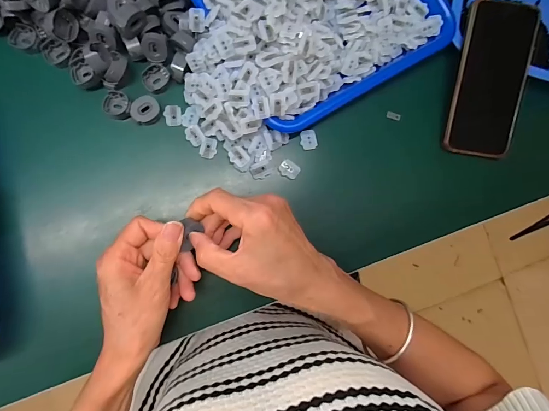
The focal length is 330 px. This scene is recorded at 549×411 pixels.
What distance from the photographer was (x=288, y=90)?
0.322 meters

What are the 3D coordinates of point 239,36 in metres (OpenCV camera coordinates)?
(-0.034, -0.165, 0.308)

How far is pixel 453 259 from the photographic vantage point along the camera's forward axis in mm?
1180

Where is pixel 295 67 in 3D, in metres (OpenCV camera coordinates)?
(0.020, -0.138, 0.321)

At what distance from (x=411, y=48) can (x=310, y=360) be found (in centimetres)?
33.9

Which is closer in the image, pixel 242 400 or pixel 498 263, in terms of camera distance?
pixel 242 400

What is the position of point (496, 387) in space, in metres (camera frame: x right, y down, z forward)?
(0.201, 0.164, 0.318)

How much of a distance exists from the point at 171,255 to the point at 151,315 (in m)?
0.047

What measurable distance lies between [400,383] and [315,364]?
0.063 metres

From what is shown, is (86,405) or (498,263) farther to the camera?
(498,263)

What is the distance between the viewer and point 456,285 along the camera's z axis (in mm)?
1196

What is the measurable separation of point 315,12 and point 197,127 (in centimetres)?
17.8

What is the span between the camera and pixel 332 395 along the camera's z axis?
0.239 meters

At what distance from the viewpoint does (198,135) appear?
1.095ft

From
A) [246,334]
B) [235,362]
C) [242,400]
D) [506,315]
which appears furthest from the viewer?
[506,315]

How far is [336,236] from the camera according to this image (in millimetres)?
782

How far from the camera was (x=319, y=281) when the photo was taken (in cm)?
27.3

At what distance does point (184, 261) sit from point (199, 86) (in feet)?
0.568

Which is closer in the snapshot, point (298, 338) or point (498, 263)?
point (298, 338)

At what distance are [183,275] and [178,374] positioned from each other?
3.90 inches

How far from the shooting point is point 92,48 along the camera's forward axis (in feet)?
0.980

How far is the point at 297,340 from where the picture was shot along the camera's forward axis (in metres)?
0.311

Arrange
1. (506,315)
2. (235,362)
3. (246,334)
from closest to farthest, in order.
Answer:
(235,362) → (246,334) → (506,315)
